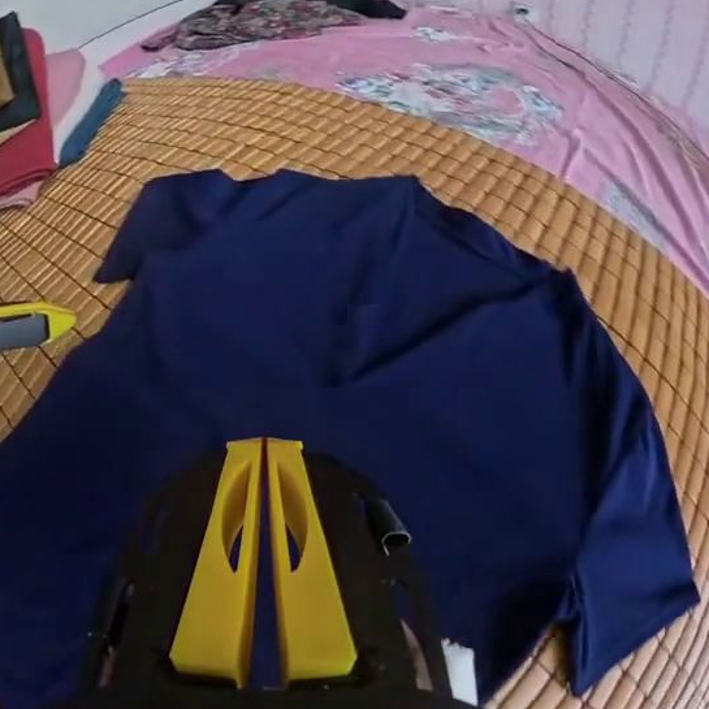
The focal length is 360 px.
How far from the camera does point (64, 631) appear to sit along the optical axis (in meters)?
0.18

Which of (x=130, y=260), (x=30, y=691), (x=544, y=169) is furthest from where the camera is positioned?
(x=544, y=169)

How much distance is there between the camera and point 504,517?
259 millimetres

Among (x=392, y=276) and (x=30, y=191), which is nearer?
(x=392, y=276)

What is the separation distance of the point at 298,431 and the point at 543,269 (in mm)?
305

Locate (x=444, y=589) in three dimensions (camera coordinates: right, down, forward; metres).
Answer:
(0.074, 0.164, 0.230)

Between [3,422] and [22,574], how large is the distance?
0.18 meters

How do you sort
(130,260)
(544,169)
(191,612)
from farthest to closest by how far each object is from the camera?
(544,169) → (130,260) → (191,612)

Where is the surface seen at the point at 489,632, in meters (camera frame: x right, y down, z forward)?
(0.114, 0.193, 0.214)

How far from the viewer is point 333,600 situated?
60mm

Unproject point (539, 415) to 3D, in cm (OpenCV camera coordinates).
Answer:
(16.2, 4.5, 30.2)

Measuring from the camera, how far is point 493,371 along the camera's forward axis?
319mm

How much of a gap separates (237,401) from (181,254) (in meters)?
0.19

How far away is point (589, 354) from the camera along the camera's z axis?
0.33 metres

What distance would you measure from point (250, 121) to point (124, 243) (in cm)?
30.3

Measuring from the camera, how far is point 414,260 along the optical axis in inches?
14.72

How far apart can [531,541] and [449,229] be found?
0.31m

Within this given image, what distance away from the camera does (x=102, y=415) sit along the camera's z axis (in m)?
0.28

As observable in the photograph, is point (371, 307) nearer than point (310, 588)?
No

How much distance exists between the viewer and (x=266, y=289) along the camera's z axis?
351 millimetres

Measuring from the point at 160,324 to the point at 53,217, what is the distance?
0.36m

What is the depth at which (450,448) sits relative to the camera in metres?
0.28

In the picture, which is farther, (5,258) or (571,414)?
(5,258)
